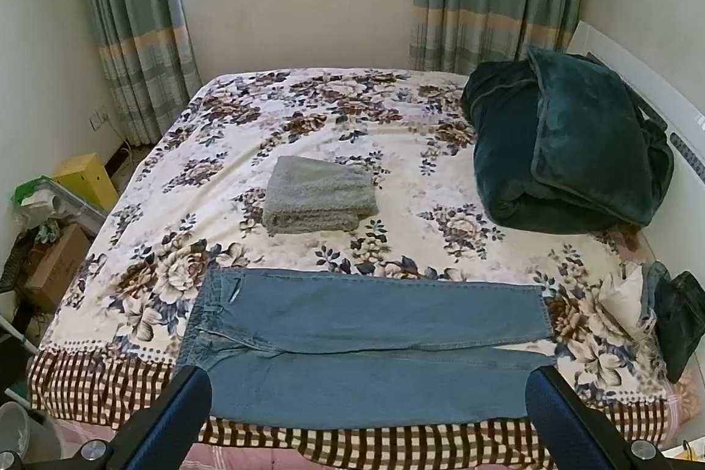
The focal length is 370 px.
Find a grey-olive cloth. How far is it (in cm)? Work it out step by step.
Pixel: (308, 194)
Edges: (265, 194), (374, 194)
Apparent span = 374 − 265 = 109 px
True span ≈ 29.5 cm
Distance from the camera = focal length × true span ÷ apparent span = 370 × 29.5 ÷ 109 = 100.1 cm
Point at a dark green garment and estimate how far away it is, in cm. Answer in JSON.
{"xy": [565, 155], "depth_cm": 86.6}
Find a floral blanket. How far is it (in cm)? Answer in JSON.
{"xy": [186, 216], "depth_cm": 100.4}
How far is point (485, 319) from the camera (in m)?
0.82
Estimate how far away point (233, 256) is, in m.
0.91
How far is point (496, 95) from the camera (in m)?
1.09
